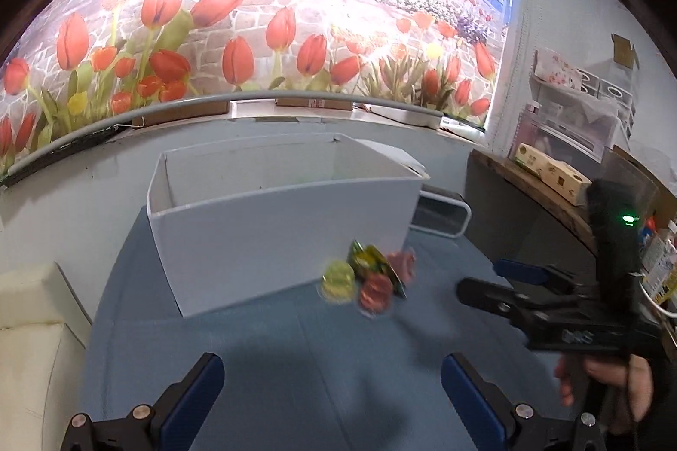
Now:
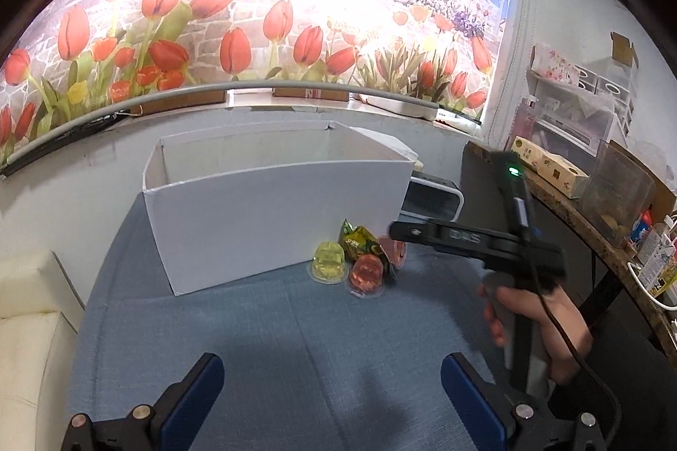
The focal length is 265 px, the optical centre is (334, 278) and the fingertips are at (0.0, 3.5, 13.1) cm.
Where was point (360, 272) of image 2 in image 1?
[369, 291]
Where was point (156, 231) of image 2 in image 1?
[162, 254]
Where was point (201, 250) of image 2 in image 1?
[209, 273]
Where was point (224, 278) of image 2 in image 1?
[232, 299]
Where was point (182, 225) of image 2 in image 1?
[190, 249]
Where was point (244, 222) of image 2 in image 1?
[253, 244]
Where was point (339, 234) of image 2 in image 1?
[348, 253]
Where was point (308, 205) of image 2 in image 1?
[317, 226]
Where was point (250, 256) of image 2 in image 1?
[259, 277]
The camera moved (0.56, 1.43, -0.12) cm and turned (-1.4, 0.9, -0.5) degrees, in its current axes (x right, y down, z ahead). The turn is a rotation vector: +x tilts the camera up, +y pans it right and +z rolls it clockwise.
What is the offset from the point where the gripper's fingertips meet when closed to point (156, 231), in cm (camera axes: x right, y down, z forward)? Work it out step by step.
Match in image 1: (162, 254)
Lens distortion: too large to triangulate
Estimated depth ≈ 18.1 cm
Right of the camera ≈ -14.8 cm
Down from the camera ≈ -3.9 cm
From the fingertips = (right, down, depth) - fingertips = (-14.8, -3.9, 18.1) - (0.0, 3.5, 13.1) = (-14.8, -7.4, 5.0) cm
Between the fingers? no
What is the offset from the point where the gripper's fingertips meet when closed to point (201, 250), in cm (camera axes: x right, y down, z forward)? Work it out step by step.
Match in image 1: (209, 273)
Lens distortion: too large to triangulate
Estimated depth ≈ 21.9 cm
Right of the camera ≈ -12.1 cm
Down from the camera ≈ -2.5 cm
From the fingertips = (right, down, depth) - fingertips = (-12.1, -2.5, 21.9) - (0.0, 3.5, 13.1) = (-12.1, -6.0, 8.8) cm
Between the fingers? no
